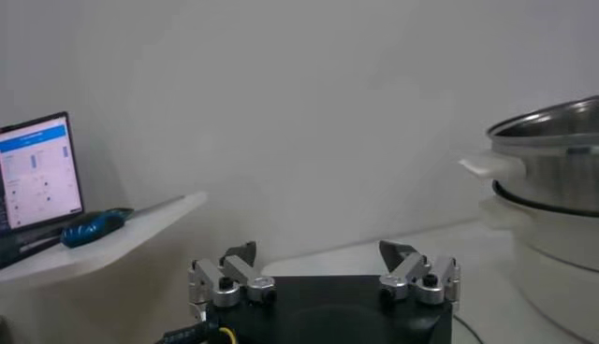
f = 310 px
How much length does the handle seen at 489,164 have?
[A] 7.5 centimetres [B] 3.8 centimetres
A
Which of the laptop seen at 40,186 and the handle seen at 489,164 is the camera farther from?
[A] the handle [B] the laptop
B
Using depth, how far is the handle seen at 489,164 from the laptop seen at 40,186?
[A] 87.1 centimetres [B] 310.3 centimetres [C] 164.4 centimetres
A
